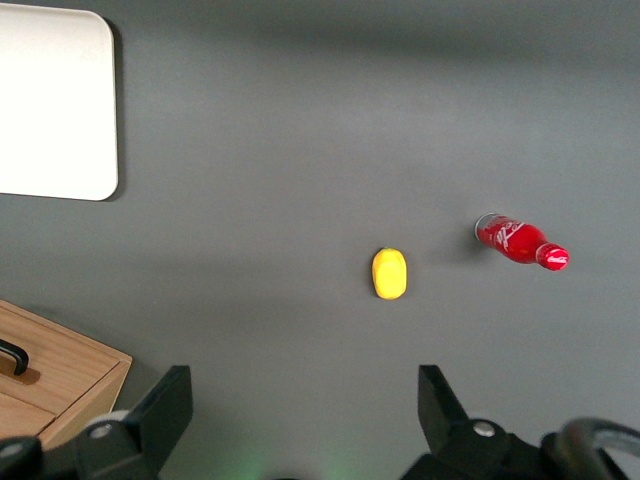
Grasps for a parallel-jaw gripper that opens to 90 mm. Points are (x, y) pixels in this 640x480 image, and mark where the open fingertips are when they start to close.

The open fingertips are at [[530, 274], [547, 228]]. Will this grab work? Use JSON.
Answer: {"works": true}

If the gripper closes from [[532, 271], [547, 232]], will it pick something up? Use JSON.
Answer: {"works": true}

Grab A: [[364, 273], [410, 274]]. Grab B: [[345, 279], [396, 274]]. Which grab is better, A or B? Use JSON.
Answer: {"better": "A", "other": "finger_hits_object"}

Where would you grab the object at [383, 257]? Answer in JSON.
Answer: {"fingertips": [[365, 271], [410, 269]]}

